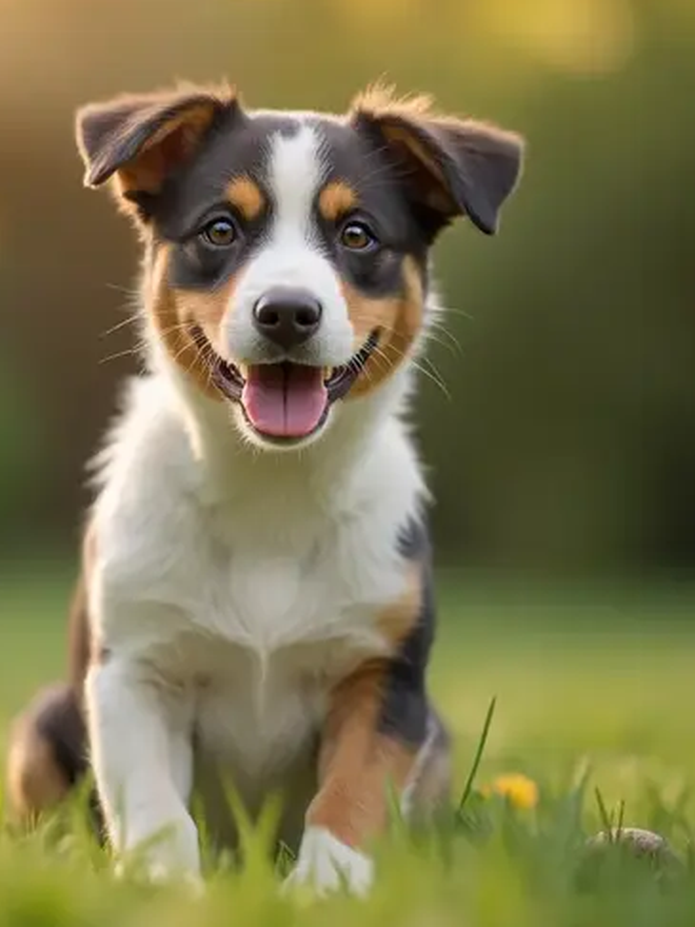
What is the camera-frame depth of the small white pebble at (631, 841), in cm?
301.2
